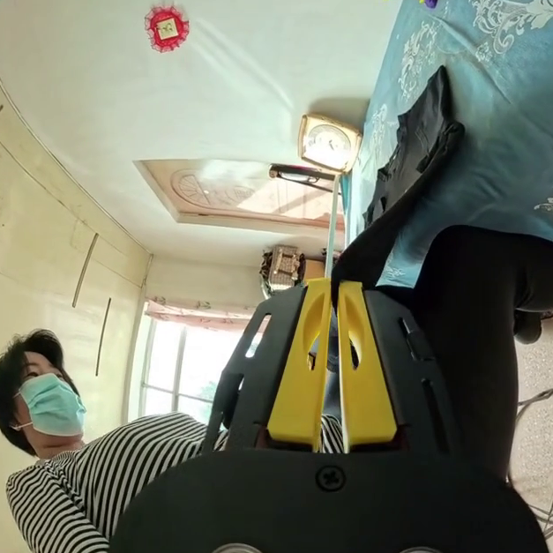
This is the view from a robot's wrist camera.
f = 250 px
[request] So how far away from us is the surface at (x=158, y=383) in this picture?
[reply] 4.47 m.
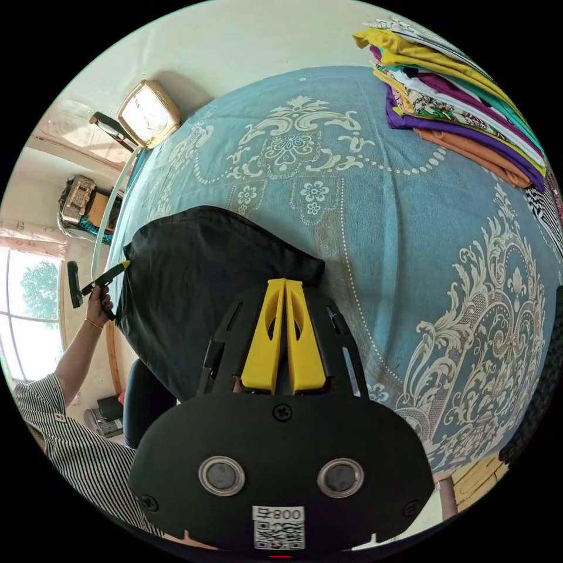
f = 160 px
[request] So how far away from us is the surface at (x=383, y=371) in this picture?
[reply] 0.18 m.
